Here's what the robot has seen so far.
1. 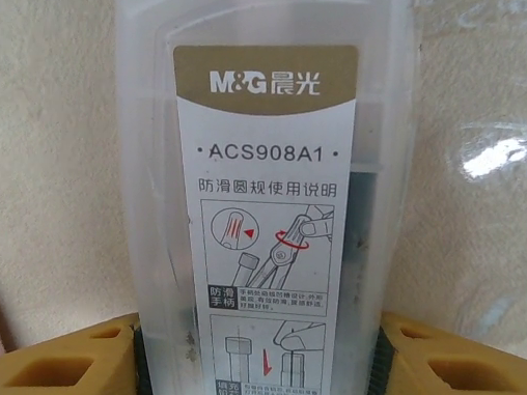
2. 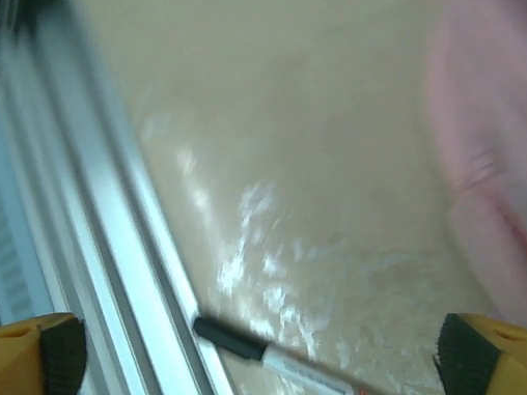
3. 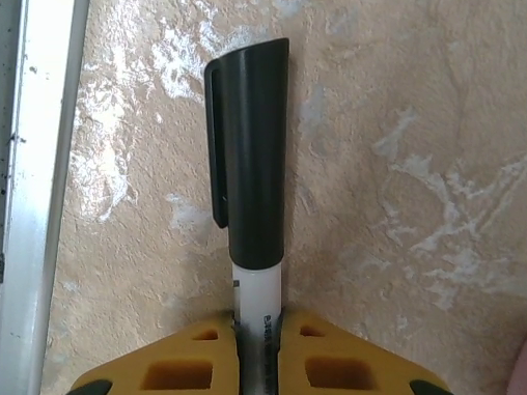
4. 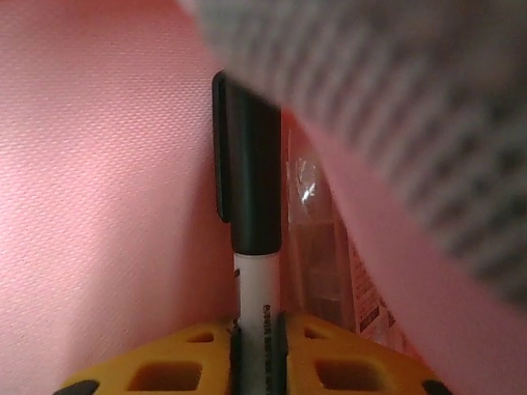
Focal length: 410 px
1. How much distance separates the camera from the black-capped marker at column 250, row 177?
About 2.9 in.
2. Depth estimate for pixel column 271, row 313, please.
About 3.1 in.
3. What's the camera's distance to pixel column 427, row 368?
About 2.7 in.
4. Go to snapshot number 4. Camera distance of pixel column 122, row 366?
About 2.7 in.
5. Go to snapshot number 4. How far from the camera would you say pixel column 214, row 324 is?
About 3.3 in.
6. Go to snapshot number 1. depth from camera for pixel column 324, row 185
About 2.5 in.
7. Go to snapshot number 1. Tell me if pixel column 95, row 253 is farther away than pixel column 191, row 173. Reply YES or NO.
YES.
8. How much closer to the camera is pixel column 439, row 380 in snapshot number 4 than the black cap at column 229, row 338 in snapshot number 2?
5.6 in.
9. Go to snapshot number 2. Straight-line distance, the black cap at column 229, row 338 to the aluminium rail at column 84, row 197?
About 4.9 in.
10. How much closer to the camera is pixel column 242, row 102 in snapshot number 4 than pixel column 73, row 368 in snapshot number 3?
1.0 in.
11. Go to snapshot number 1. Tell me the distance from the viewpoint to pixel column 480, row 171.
About 2.9 in.
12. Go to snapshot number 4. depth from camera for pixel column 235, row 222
About 3.0 in.
